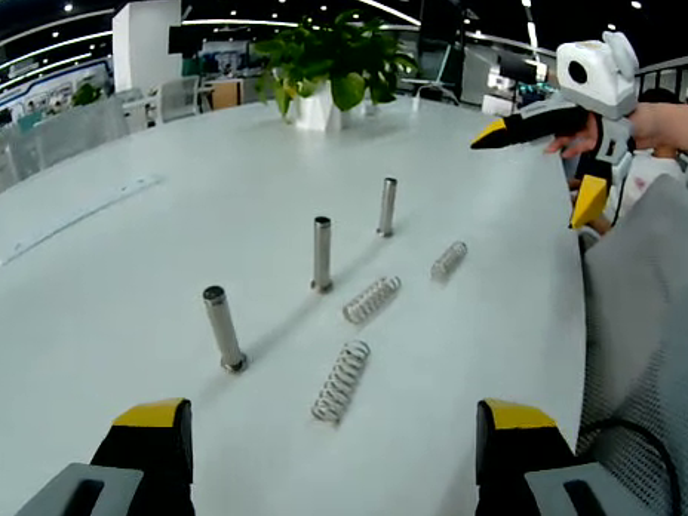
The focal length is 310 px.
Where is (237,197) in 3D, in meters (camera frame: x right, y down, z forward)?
(-0.131, -0.076, 0.370)

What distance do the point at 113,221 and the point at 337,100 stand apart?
1.589ft

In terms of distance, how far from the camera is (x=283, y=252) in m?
0.277

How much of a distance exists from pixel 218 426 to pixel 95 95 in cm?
333.0

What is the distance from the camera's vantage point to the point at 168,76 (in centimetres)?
355.0

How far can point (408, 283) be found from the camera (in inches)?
9.85

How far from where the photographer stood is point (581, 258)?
30.9 cm

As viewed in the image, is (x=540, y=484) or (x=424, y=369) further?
(x=424, y=369)

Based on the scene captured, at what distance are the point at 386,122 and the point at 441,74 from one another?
3.577 feet

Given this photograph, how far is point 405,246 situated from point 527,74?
217.42 inches

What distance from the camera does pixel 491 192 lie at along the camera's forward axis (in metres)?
0.444

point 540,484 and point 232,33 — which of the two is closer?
point 540,484

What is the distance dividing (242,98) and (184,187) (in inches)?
166.71

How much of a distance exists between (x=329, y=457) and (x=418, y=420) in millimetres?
53

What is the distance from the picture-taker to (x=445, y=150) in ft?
2.060

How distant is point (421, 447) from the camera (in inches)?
5.47

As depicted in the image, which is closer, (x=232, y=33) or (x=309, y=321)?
(x=309, y=321)

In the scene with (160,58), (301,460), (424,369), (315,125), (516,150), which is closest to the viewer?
(301,460)

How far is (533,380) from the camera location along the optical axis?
17.2cm

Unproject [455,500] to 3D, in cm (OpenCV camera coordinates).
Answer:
(5.7, 11.8, 11.3)

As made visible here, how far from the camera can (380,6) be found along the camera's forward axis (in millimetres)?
4566

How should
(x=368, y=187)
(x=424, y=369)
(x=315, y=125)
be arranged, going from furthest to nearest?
(x=315, y=125), (x=368, y=187), (x=424, y=369)

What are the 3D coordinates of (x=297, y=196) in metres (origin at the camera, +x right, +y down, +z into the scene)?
(-0.057, -0.076, 0.378)
